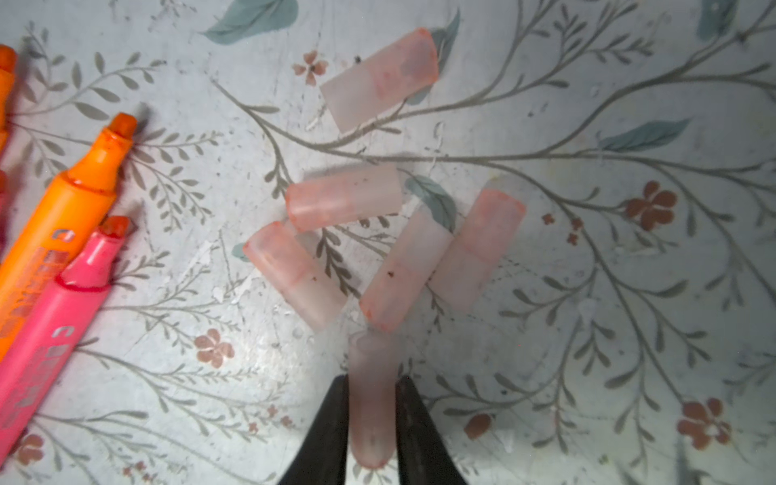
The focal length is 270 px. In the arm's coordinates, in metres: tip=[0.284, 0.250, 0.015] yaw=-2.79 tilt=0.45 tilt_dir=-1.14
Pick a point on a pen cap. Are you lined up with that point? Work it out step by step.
Pen cap: at (400, 69)
Where the gripper would land: (377, 393)
Error right in the image ≈ 0.007 m
Error up in the image ≈ 0.098 m
Image right, in the arm's axes = (cos(yaw), sin(yaw)) = (cos(-2.79), sin(-2.79)) = (-0.939, -0.344)
Image up, in the arm's axes = (-sin(yaw), cos(yaw)) = (0.344, -0.939)
Move = error right * image right + error up * image up = 0.007 * (-0.939, -0.344) + 0.098 * (0.344, -0.939) = (0.027, -0.094) m
Target = tip + move = (0.284, 0.250) + (0.027, -0.094) = (0.311, 0.156) m
Distance to move = sqrt(0.027^2 + (-0.094)^2) = 0.098 m
Lined up (within 0.02 m)? 0.098 >= 0.02, so no
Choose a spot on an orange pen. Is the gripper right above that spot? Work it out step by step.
Orange pen: at (79, 197)
Where the gripper would land: (377, 393)
Error right in the image ≈ -0.097 m
Error up in the image ≈ 0.062 m
Image right, in the arm's axes = (cos(yaw), sin(yaw)) = (cos(-2.79), sin(-2.79)) = (-0.939, -0.344)
Image up, in the arm's axes = (-sin(yaw), cos(yaw)) = (0.344, -0.939)
Move = error right * image right + error up * image up = -0.097 * (-0.939, -0.344) + 0.062 * (0.344, -0.939) = (0.112, -0.025) m
Target = tip + move = (0.284, 0.250) + (0.112, -0.025) = (0.396, 0.225) m
Distance to move = sqrt(0.112^2 + (-0.025)^2) = 0.115 m
Lined up (within 0.02 m)? 0.115 >= 0.02, so no
